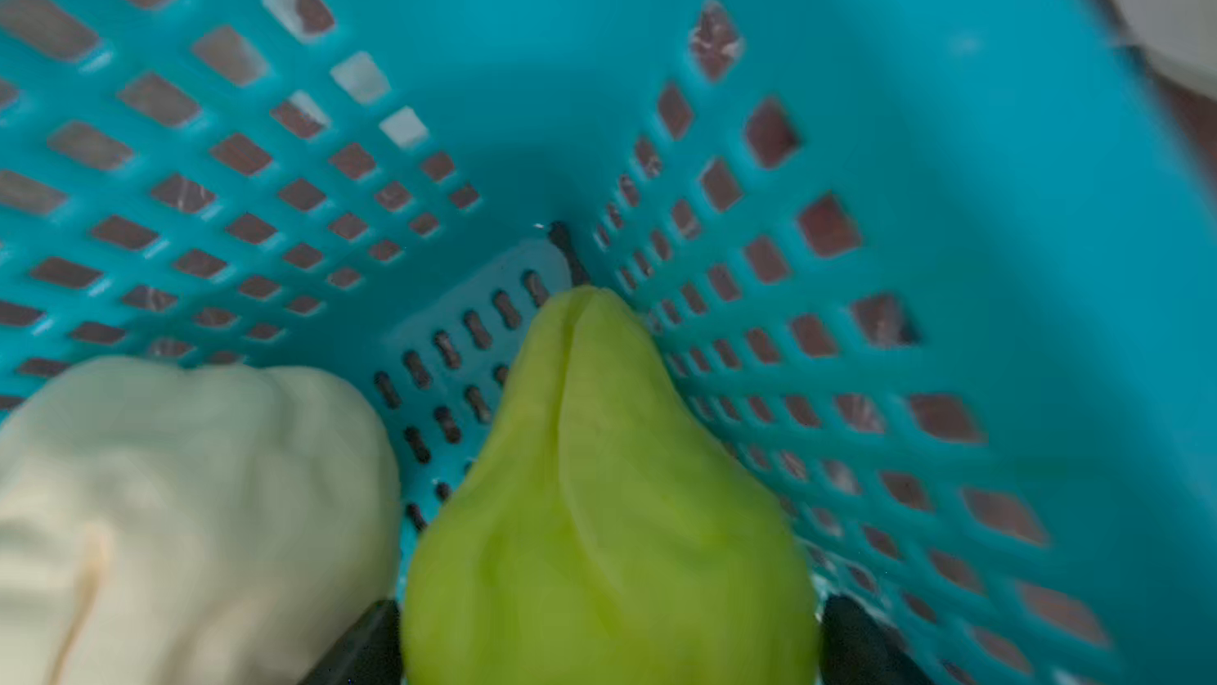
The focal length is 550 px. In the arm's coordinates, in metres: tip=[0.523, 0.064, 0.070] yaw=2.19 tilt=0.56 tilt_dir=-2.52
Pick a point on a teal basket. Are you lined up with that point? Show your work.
Teal basket: at (243, 81)
Going straight down, the gripper lands at: (612, 625)
Gap right in the image ≈ -0.056 m
Gap up in the image ≈ 0.080 m
Image right, in the arm's axes = (cos(yaw), sin(yaw)) = (cos(2.19), sin(2.19)) = (-0.580, 0.814)
Image up, in the arm's axes = (-sin(yaw), cos(yaw)) = (-0.814, -0.580)
Move = gap right * image right + gap up * image up = -0.056 * (-0.580, 0.814) + 0.080 * (-0.814, -0.580) = (-0.033, -0.092) m
New position = tip + move = (0.523, 0.064) + (-0.033, -0.092) = (0.490, -0.028) m
Length of the move = sqrt((-0.033)^2 + (-0.092)^2) = 0.098 m
Lined up (within 0.02 m)? 0.098 >= 0.02, so no
